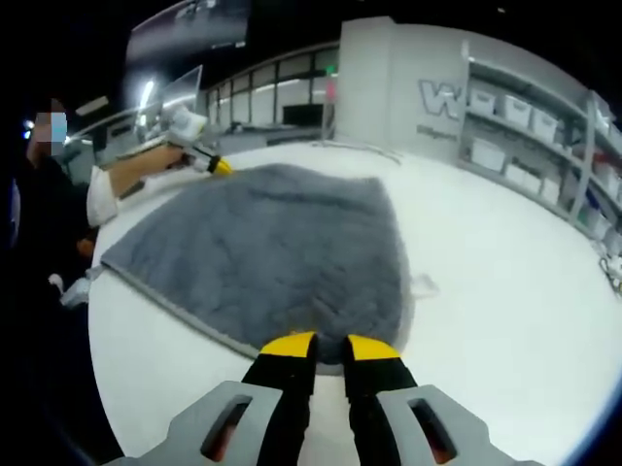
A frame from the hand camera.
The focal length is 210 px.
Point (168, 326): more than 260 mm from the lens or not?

no

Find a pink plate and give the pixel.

I can't spot any pink plate.

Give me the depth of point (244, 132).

Depth: 2291 mm.

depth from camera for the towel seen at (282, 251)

It's about 168 mm away.

